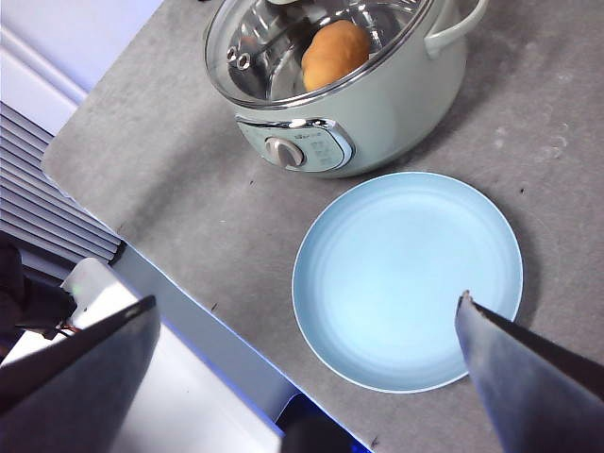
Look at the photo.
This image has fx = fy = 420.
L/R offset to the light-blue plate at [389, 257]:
right: 7.6 centimetres
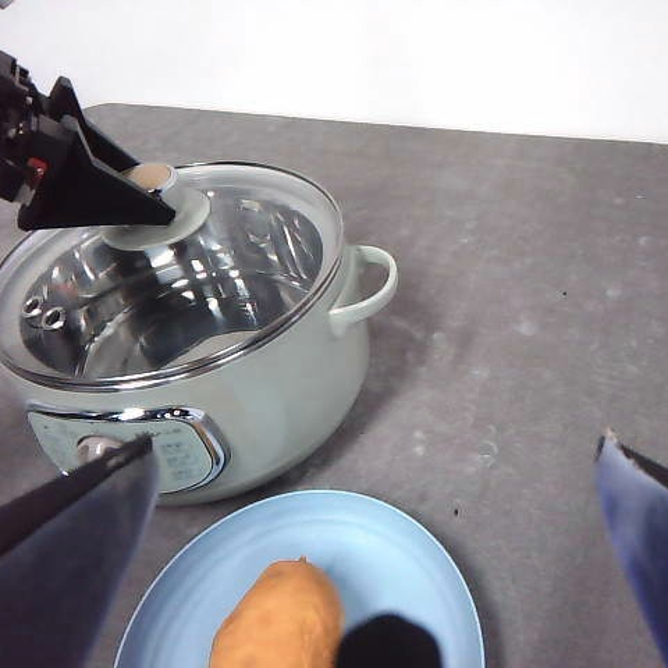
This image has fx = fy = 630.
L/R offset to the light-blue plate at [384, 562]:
right: 0.4 centimetres
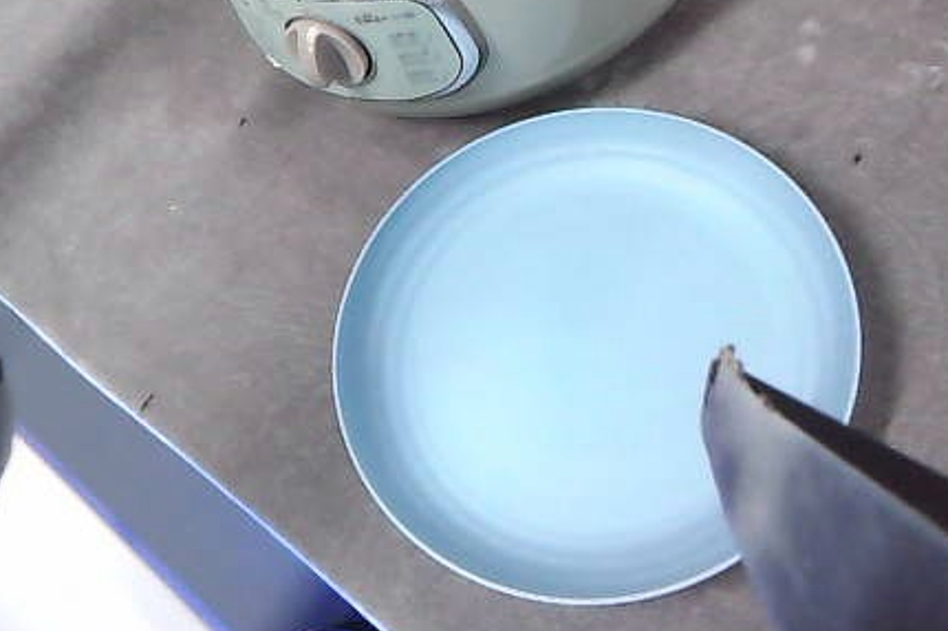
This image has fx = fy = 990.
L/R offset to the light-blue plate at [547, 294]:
right: 7.9 centimetres
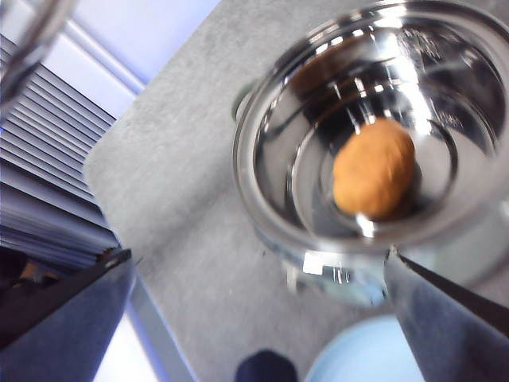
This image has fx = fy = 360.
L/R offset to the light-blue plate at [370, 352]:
right: 9.8 centimetres
